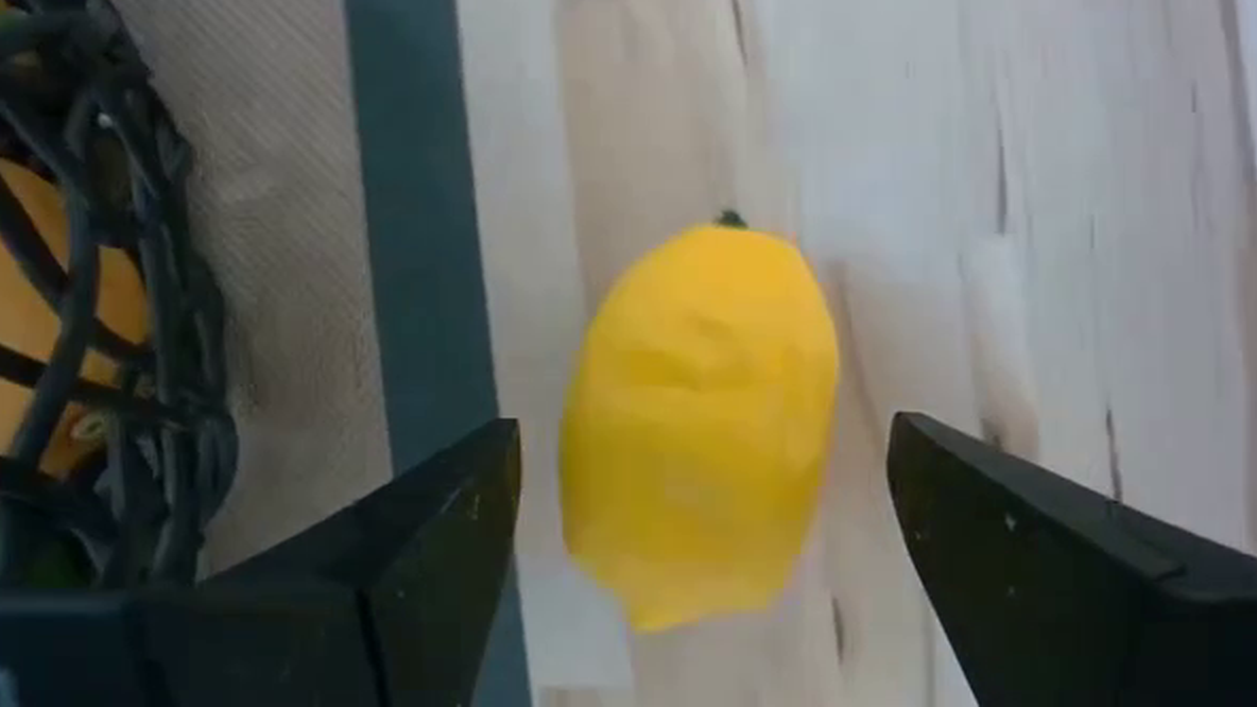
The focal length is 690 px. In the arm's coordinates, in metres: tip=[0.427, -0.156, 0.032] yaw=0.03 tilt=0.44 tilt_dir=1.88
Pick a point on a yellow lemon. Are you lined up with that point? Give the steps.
Yellow lemon: pixel (699, 421)
Going straight down, the gripper lands at: (704, 448)
Gap right in the image ≈ -0.001 m
Gap up in the image ≈ 0.004 m
Image right, in the arm's axes = (cos(yaw), sin(yaw)) = (cos(0.03), sin(0.03)) = (1.000, 0.030)
Image up, in the arm's axes = (-sin(yaw), cos(yaw)) = (-0.030, 1.000)
Move = gap right · image right + gap up · image up = -0.001 · (1.000, 0.030) + 0.004 · (-0.030, 1.000) = (-0.001, 0.004) m
New position = tip + move = (0.427, -0.156) + (-0.001, 0.004) = (0.426, -0.152) m
Distance to move = √((-0.001)² + 0.004²) = 0.004 m
Lined up (within 0.02 m)? 0.004 < 0.02, so yes
